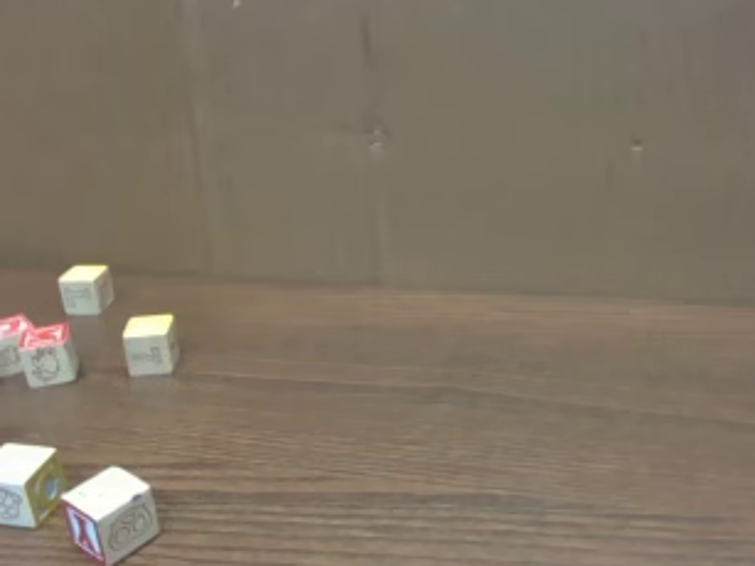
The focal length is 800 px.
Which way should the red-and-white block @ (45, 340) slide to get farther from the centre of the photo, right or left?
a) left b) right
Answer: a)
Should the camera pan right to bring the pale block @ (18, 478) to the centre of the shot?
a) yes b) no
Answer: b)
